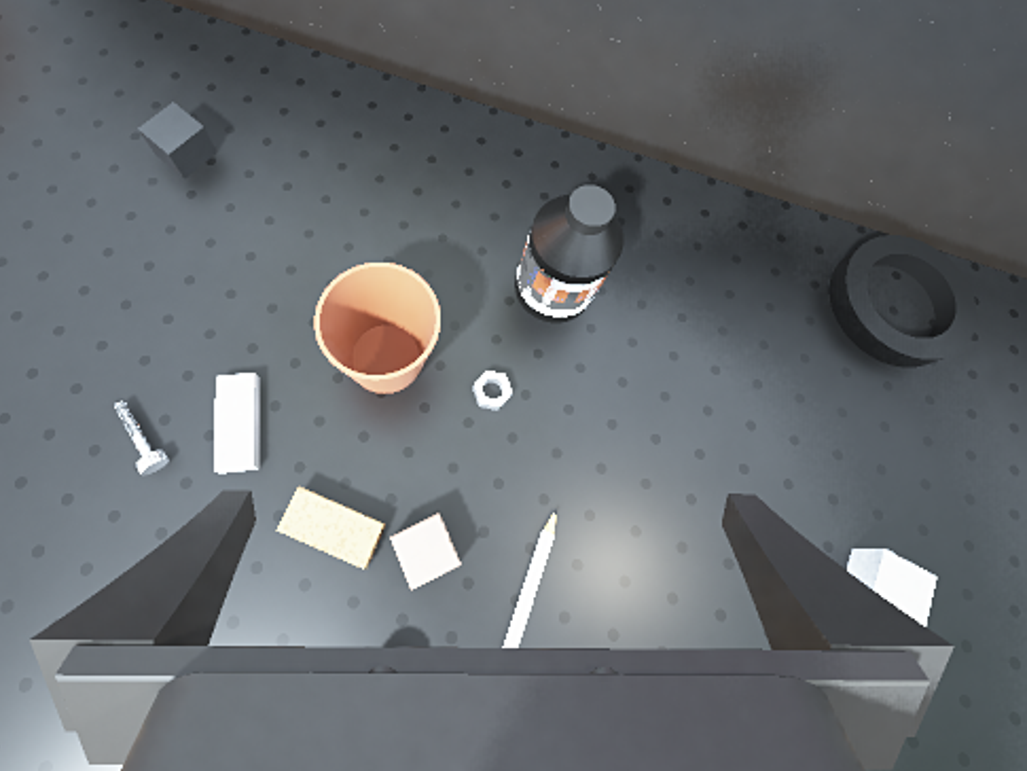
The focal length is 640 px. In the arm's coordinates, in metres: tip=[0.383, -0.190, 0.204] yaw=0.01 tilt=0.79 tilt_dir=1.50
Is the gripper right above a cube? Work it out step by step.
Cube: at (424, 551)
Spot straight below the gripper: (448, 535)
Offset right in the image: about -0.016 m
Offset up in the image: about -0.010 m
Image right, in the arm's axes = (cos(yaw), sin(yaw)) = (cos(0.01), sin(0.01)) = (1.000, 0.010)
Image up, in the arm's axes = (-sin(yaw), cos(yaw)) = (-0.010, 1.000)
Move = offset right * image right + offset up * image up = -0.016 * (1.000, 0.010) + (-0.010) * (-0.010, 1.000) = (-0.016, -0.010) m
Target = tip + move = (0.383, -0.190) + (-0.016, -0.010) = (0.367, -0.200) m
Distance to move = sqrt((-0.016)^2 + (-0.010)^2) = 0.019 m
Lined up (within 0.02 m)? 0.019 < 0.02, so yes
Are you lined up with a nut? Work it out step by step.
Nut: at (492, 380)
Spot straight below the gripper: (448, 535)
Offset right in the image: about 0.031 m
Offset up in the image: about 0.114 m
Image right, in the arm's axes = (cos(yaw), sin(yaw)) = (cos(0.01), sin(0.01)) = (1.000, 0.010)
Image up, in the arm's axes = (-sin(yaw), cos(yaw)) = (-0.010, 1.000)
Move = offset right * image right + offset up * image up = 0.031 * (1.000, 0.010) + 0.114 * (-0.010, 1.000) = (0.030, 0.114) m
Target = tip + move = (0.383, -0.190) + (0.030, 0.114) = (0.413, -0.076) m
Distance to move = sqrt(0.030^2 + 0.114^2) = 0.118 m
Lined up (within 0.02 m)? 0.118 >= 0.02, so no
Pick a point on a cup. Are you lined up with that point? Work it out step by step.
Cup: at (377, 325)
Spot straight below the gripper: (448, 535)
Offset right in the image: about -0.058 m
Offset up in the image: about 0.156 m
Image right, in the arm's axes = (cos(yaw), sin(yaw)) = (cos(0.01), sin(0.01)) = (1.000, 0.010)
Image up, in the arm's axes = (-sin(yaw), cos(yaw)) = (-0.010, 1.000)
Move = offset right * image right + offset up * image up = -0.058 * (1.000, 0.010) + 0.156 * (-0.010, 1.000) = (-0.060, 0.155) m
Target = tip + move = (0.383, -0.190) + (-0.060, 0.155) = (0.323, -0.035) m
Distance to move = sqrt((-0.060)^2 + 0.155^2) = 0.166 m
Lined up (within 0.02 m)? 0.166 >= 0.02, so no
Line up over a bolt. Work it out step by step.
Bolt: at (140, 441)
Spot straight below the gripper: (448, 535)
Offset right in the image: about -0.217 m
Offset up in the image: about 0.061 m
Image right, in the arm's axes = (cos(yaw), sin(yaw)) = (cos(0.01), sin(0.01)) = (1.000, 0.010)
Image up, in the arm's axes = (-sin(yaw), cos(yaw)) = (-0.010, 1.000)
Move = offset right * image right + offset up * image up = -0.217 * (1.000, 0.010) + 0.061 * (-0.010, 1.000) = (-0.218, 0.059) m
Target = tip + move = (0.383, -0.190) + (-0.218, 0.059) = (0.165, -0.131) m
Distance to move = sqrt((-0.218)^2 + 0.059^2) = 0.226 m
Already lined up (within 0.02 m)? 0.226 >= 0.02, so no
